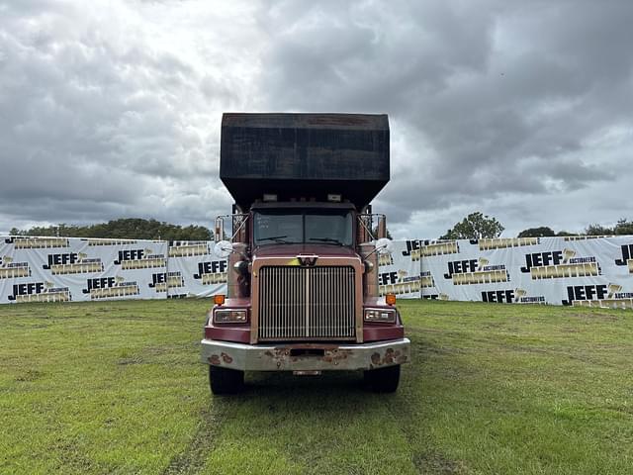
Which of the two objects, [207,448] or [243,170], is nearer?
[207,448]

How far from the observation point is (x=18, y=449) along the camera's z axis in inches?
154

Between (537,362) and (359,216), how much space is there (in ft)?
13.3

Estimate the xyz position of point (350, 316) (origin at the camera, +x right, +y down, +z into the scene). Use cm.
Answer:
(38, 88, 487)

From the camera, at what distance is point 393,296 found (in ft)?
17.6

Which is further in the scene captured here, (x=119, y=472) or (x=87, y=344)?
(x=87, y=344)

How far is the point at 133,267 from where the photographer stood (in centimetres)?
2034

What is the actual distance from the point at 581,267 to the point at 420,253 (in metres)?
6.23

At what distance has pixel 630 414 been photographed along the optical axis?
15.9 ft

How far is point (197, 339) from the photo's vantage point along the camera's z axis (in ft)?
31.4

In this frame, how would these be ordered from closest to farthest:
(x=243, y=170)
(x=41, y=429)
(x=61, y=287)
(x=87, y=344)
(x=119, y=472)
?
(x=119, y=472)
(x=41, y=429)
(x=243, y=170)
(x=87, y=344)
(x=61, y=287)

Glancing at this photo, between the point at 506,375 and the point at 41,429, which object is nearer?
the point at 41,429

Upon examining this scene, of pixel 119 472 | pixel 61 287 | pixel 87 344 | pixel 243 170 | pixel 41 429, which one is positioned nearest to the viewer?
pixel 119 472

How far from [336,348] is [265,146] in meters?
2.79

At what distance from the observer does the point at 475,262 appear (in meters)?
18.8

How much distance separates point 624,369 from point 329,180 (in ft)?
18.4

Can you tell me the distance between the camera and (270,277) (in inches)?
193

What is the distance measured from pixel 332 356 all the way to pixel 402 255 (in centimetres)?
1576

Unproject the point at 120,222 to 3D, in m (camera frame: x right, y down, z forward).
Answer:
(-30.91, -2.41, 68.50)

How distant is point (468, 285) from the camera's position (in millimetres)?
18828

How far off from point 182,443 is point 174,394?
62.5 inches

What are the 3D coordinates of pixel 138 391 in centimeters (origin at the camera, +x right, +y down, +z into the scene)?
(-229, 199, 562)

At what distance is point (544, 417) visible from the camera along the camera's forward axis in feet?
15.5
